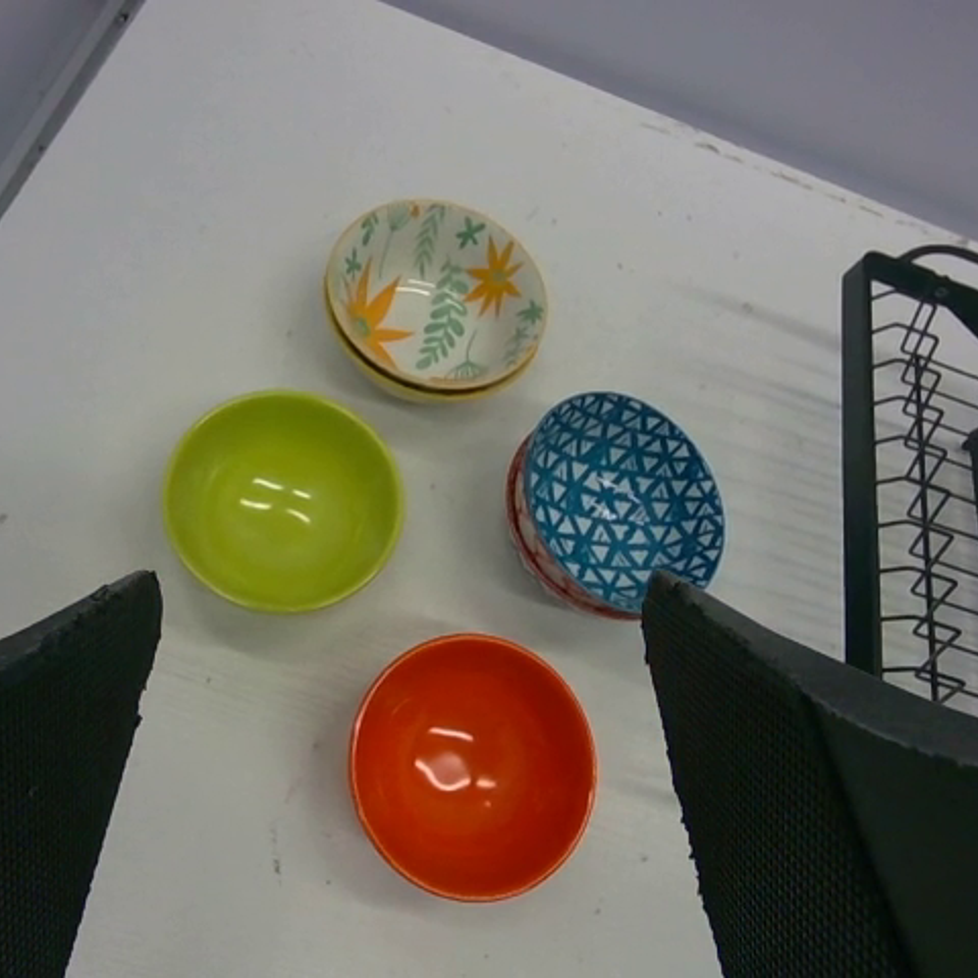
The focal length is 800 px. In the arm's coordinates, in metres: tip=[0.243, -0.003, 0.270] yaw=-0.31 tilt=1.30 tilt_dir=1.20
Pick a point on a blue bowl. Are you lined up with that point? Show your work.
Blue bowl: at (618, 502)
Spot straight below the gripper: (296, 779)
Error right in the image: about 0.166 m
Error up in the image: about 0.149 m
Image right, in the arm's axes = (cos(yaw), sin(yaw)) = (cos(-0.31), sin(-0.31)) = (0.952, -0.305)
Image up, in the arm's axes = (-sin(yaw), cos(yaw)) = (0.305, 0.952)
Move = error right * image right + error up * image up = 0.166 * (0.952, -0.305) + 0.149 * (0.305, 0.952) = (0.203, 0.091) m
Target = tip + move = (0.243, -0.003) + (0.203, 0.091) = (0.446, 0.088) m
Distance to move = sqrt(0.203^2 + 0.091^2) = 0.222 m
Lined up (within 0.02 m)? 0.222 >= 0.02, so no
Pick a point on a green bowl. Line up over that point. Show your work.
Green bowl: at (282, 498)
Spot straight below the gripper: (296, 779)
Error right in the image: about -0.019 m
Error up in the image: about 0.131 m
Image right, in the arm's axes = (cos(yaw), sin(yaw)) = (cos(-0.31), sin(-0.31)) = (0.952, -0.305)
Image up, in the arm's axes = (-sin(yaw), cos(yaw)) = (0.305, 0.952)
Move = error right * image right + error up * image up = -0.019 * (0.952, -0.305) + 0.131 * (0.305, 0.952) = (0.022, 0.131) m
Target = tip + move = (0.243, -0.003) + (0.022, 0.131) = (0.265, 0.128) m
Distance to move = sqrt(0.022^2 + 0.131^2) = 0.133 m
Lined up before the move (within 0.02 m)? 0.133 >= 0.02, so no
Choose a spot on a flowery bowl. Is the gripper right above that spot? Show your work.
Flowery bowl: at (437, 296)
Spot straight below the gripper: (296, 779)
Error right in the image: about 0.060 m
Error up in the image: about 0.271 m
Image right, in the arm's axes = (cos(yaw), sin(yaw)) = (cos(-0.31), sin(-0.31)) = (0.952, -0.305)
Image up, in the arm's axes = (-sin(yaw), cos(yaw)) = (0.305, 0.952)
Move = error right * image right + error up * image up = 0.060 * (0.952, -0.305) + 0.271 * (0.305, 0.952) = (0.140, 0.240) m
Target = tip + move = (0.243, -0.003) + (0.140, 0.240) = (0.383, 0.237) m
Distance to move = sqrt(0.140^2 + 0.240^2) = 0.278 m
Lined up (within 0.02 m)? 0.278 >= 0.02, so no
